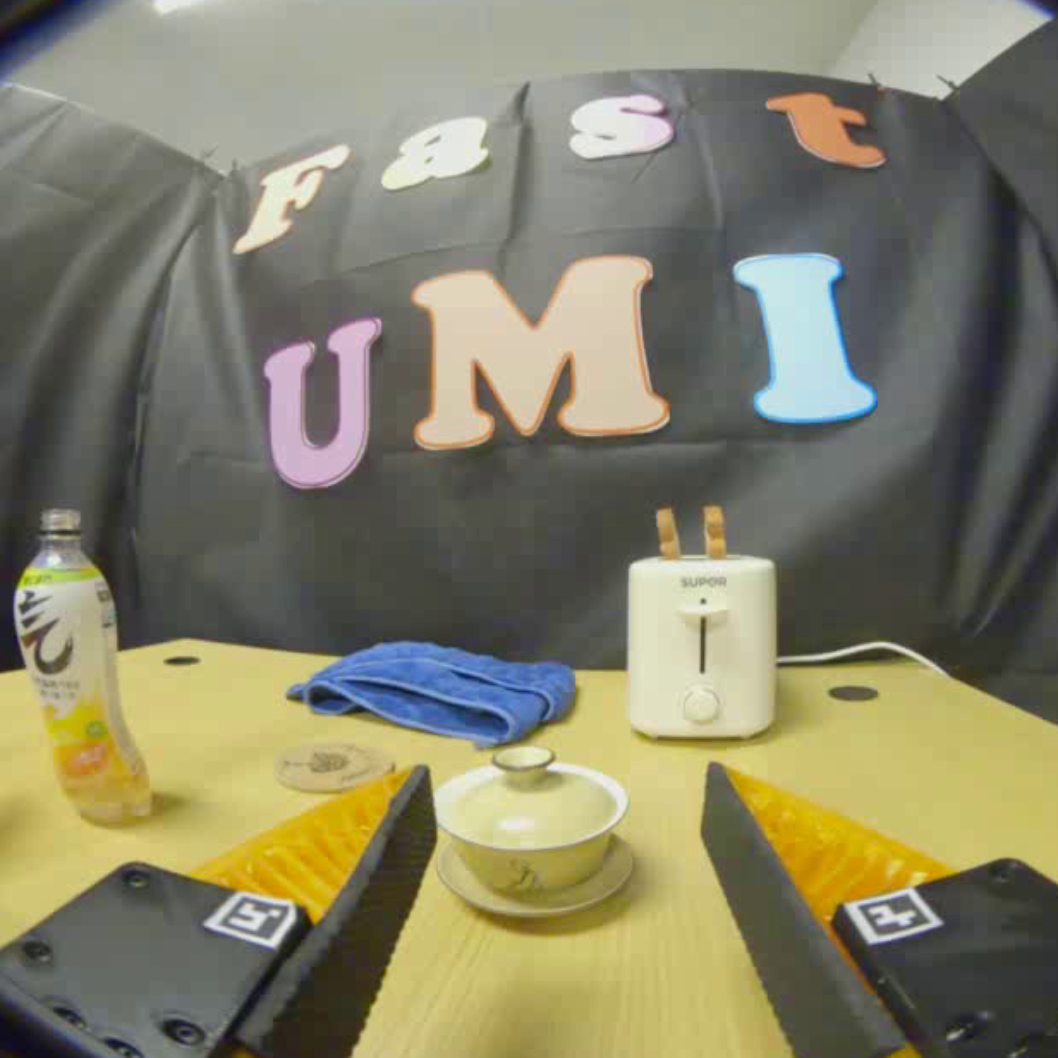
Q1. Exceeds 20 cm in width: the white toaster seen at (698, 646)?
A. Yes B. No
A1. B. No

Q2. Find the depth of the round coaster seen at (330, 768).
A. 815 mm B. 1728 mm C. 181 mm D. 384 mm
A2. D. 384 mm

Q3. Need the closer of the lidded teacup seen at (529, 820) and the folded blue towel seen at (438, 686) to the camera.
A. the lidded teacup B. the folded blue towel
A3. A. the lidded teacup

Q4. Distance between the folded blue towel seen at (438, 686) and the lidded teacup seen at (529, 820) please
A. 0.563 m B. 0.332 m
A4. B. 0.332 m

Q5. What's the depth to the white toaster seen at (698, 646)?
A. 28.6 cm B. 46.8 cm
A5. B. 46.8 cm

